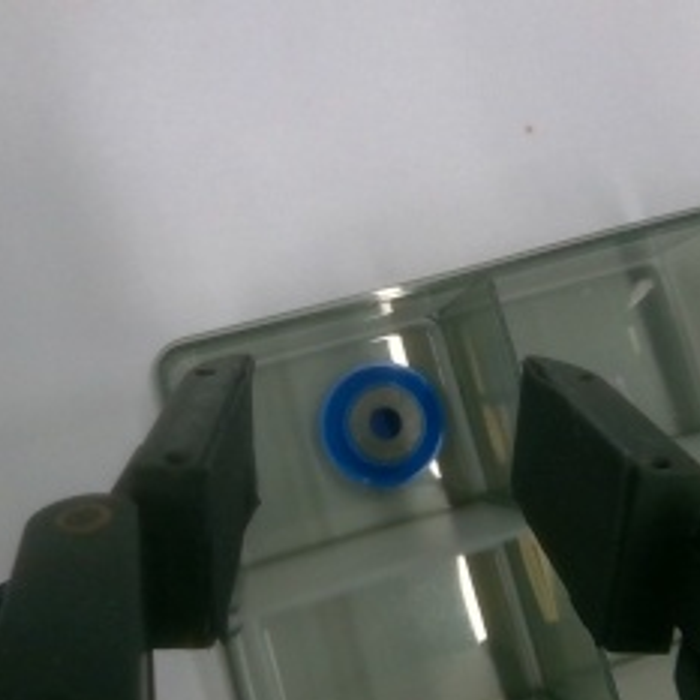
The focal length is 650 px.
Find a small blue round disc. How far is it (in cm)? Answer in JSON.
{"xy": [383, 425], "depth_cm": 15.3}
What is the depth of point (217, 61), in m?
0.166
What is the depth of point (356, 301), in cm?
15.1
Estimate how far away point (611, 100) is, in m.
0.175
